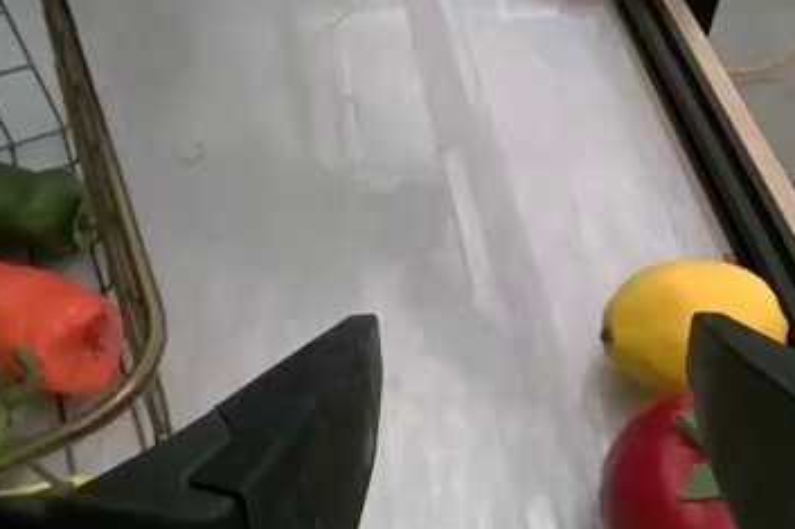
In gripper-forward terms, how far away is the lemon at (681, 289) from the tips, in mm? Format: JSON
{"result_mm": 142}
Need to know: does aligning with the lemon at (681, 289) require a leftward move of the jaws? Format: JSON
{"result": false}
